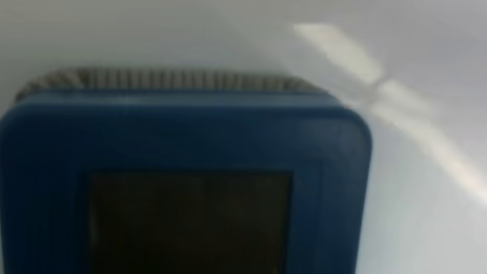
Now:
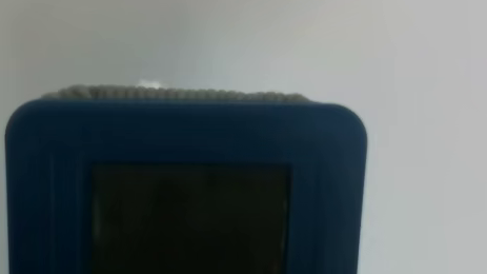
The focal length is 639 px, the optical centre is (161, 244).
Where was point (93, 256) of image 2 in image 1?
moved
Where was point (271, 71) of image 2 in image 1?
out of view
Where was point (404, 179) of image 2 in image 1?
out of view
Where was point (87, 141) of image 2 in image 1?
moved
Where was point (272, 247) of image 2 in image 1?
moved
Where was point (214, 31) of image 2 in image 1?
out of view
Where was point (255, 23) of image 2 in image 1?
out of view
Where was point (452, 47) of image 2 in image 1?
out of view
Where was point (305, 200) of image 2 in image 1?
moved
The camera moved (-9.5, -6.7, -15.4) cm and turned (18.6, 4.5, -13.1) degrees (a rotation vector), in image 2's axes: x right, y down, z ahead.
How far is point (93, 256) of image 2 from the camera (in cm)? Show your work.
Match in image 1: it moved, so can't triangulate
Estimated depth ≈ 9.6 cm
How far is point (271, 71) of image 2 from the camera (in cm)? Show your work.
Match in image 1: out of view, so can't triangulate
Estimated depth ≈ 26.9 cm
